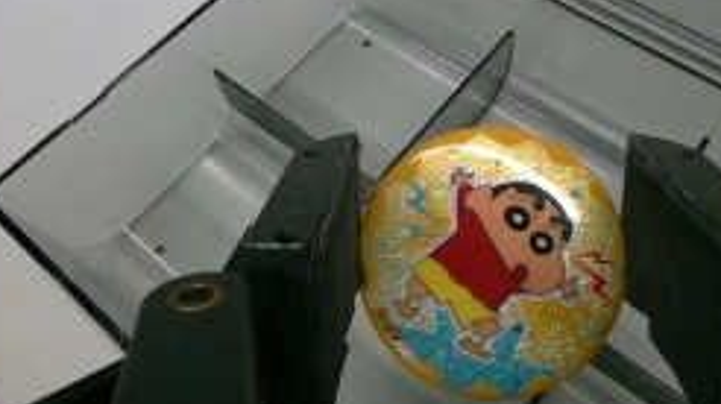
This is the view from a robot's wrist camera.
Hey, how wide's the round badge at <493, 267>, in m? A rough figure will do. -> 0.04
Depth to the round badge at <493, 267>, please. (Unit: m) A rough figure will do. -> 0.09
